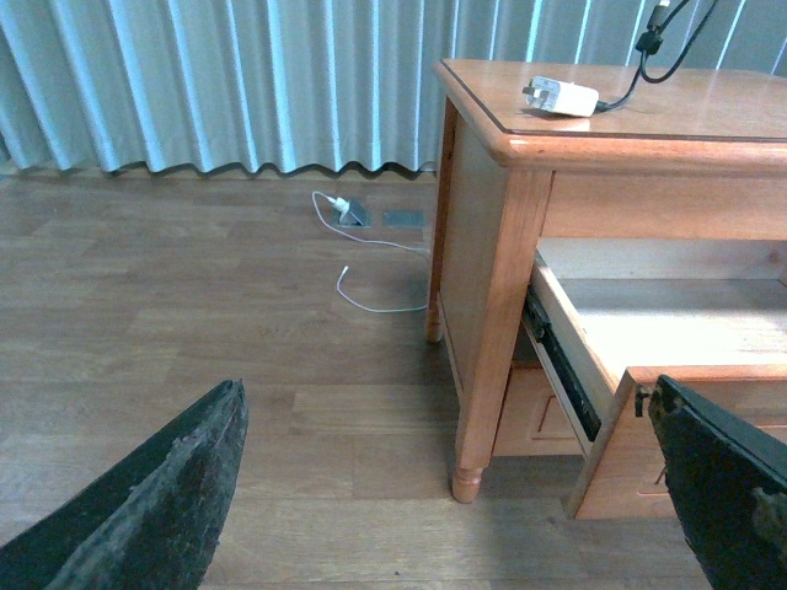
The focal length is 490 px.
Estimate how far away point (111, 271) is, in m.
1.166
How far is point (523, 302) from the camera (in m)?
0.466
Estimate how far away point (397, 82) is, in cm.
158.4
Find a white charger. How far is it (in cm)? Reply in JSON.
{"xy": [550, 95], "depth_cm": 39.4}
